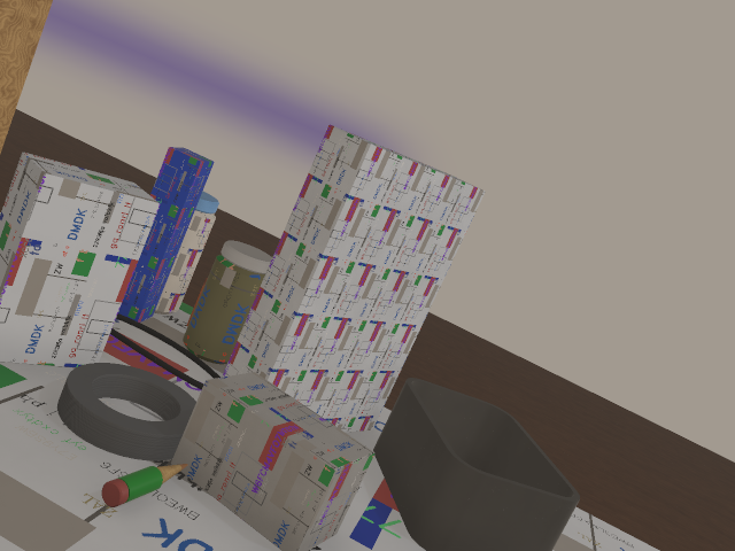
[request] Range to the bin near x=463, y=493?
a. 124.2 centimeters b. 64.2 centimeters c. 33.2 centimeters
[reply] b
[request] How much distance separates the camera from the jar near x=225, y=301?
a. 168.2 centimeters b. 40.2 centimeters c. 82.3 centimeters
[reply] c
[request] How far does the spot at pixel x=80, y=320 lie from the point of view of this shot?
a. 67.9 centimeters b. 102.5 centimeters
[reply] a
[request] Compare the box near x=354, y=278 with the spot at pixel x=129, y=326: which one is closer to the camera?
a. the box near x=354, y=278 b. the spot at pixel x=129, y=326
[reply] a
